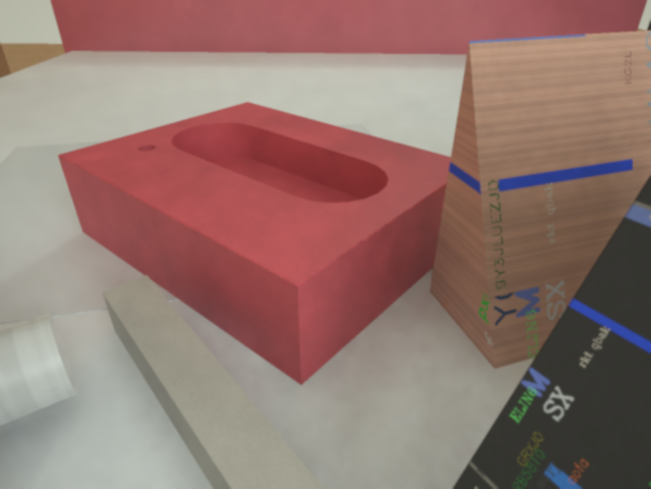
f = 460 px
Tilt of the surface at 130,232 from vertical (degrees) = 0 deg
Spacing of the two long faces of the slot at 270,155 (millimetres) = 52 millimetres
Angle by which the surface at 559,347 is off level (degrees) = 59 deg
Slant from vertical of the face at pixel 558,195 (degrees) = 25 deg
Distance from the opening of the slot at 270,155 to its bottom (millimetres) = 22 millimetres
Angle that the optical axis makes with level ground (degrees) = 33 deg
